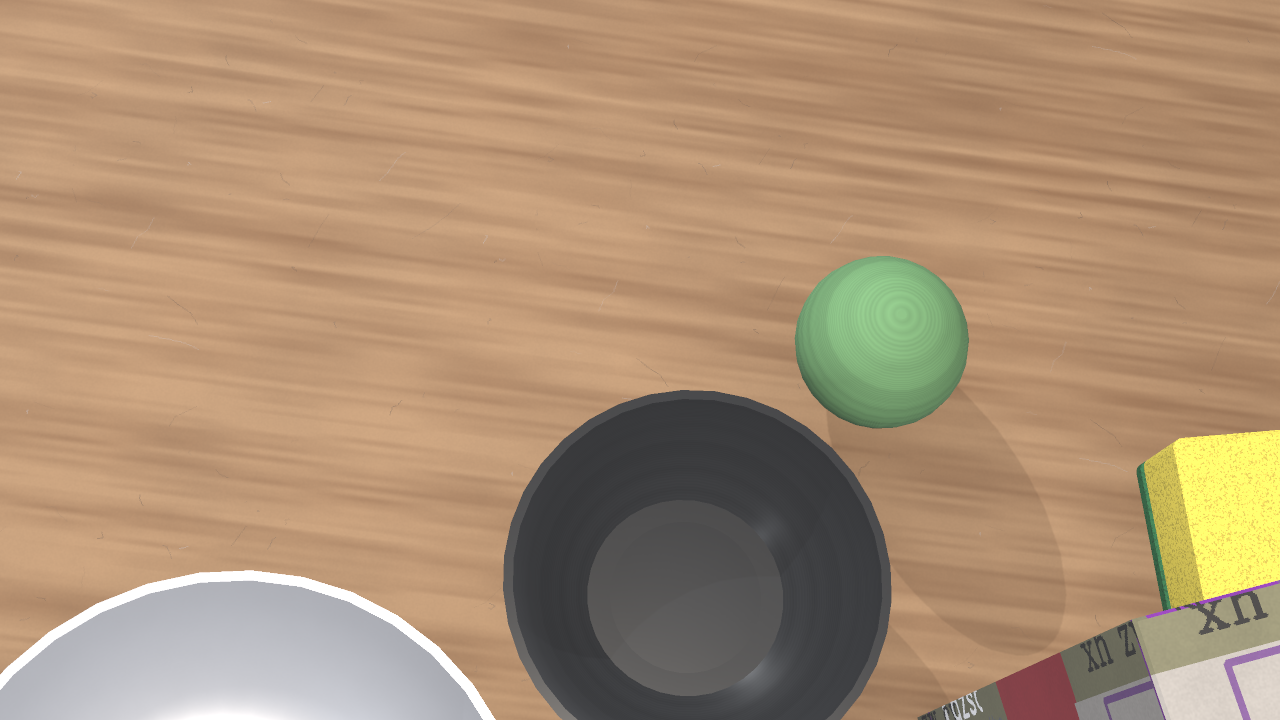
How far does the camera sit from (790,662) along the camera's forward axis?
0.585m

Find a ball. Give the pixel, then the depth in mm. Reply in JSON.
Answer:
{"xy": [881, 342], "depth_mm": 573}

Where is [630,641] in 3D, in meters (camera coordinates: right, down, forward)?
(-0.003, 0.091, 0.587)

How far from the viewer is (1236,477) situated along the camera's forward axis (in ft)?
1.940

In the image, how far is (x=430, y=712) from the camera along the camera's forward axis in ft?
1.819

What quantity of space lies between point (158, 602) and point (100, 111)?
0.599 ft

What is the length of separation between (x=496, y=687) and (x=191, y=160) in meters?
0.208

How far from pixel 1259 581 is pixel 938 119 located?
19.7cm

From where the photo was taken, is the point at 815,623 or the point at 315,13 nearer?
the point at 815,623

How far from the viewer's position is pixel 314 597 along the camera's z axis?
548mm

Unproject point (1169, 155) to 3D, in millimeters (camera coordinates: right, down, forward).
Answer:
(193, -75, 665)

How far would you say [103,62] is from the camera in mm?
632

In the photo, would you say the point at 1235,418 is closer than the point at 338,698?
No

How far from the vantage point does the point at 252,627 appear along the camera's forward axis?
1.828 feet

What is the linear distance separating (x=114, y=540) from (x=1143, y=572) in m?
0.340

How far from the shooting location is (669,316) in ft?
2.054

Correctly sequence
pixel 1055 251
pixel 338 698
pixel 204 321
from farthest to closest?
pixel 1055 251
pixel 204 321
pixel 338 698

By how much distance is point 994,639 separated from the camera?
604mm
